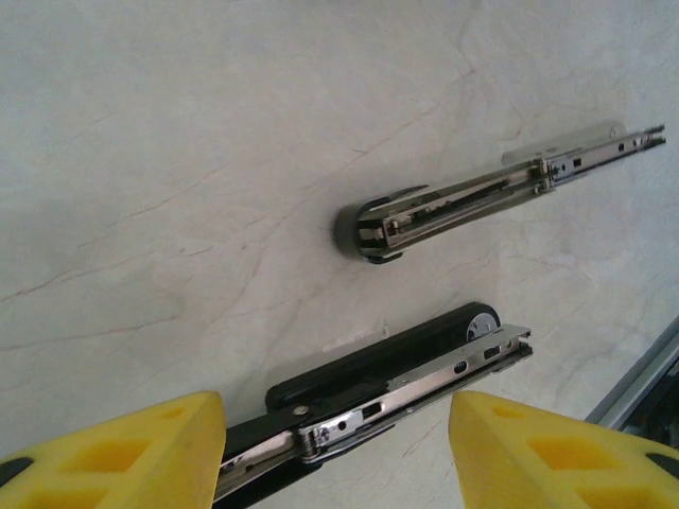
Q1. Report the point-to-point distance between the point at x=33, y=378 and the point at x=442, y=171. I need it in centimeters. Format: JSON
A1. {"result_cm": 21}

Q2. Need depth of the point at x=138, y=370 from the camera. I need it in centimeters. Format: JSON
A2. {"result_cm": 16}

Q3. Please report the distance between the lens and the point at x=442, y=171. I need it in centimeters. Format: JSON
A3. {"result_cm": 23}

Q4. Depth to the point at x=33, y=378, please. I need it in centimeters. Format: JSON
A4. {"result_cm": 14}

